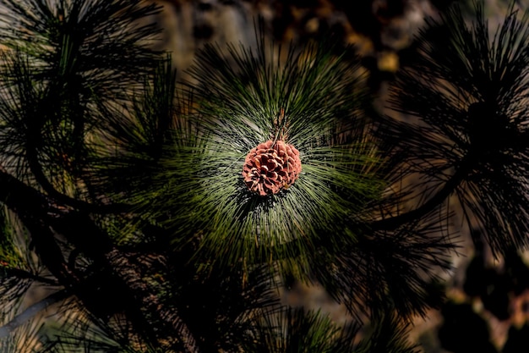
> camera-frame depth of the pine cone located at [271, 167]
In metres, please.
1.16
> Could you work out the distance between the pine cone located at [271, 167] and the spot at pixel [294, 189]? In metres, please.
0.08
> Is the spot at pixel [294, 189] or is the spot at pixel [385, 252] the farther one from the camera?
spot at pixel [385, 252]
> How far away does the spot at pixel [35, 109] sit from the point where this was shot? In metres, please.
1.37
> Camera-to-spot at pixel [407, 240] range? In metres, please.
1.47
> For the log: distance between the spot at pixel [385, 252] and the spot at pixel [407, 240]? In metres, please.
0.07
